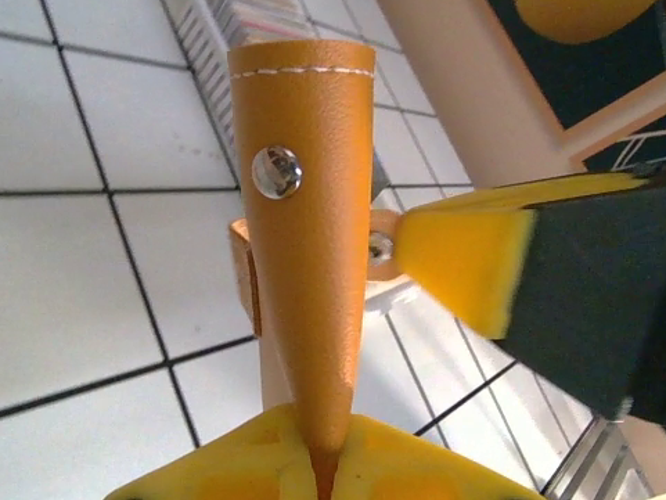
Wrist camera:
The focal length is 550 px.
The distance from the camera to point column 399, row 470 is 3 inches.
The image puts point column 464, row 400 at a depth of 18 inches.
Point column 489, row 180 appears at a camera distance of 28 inches.
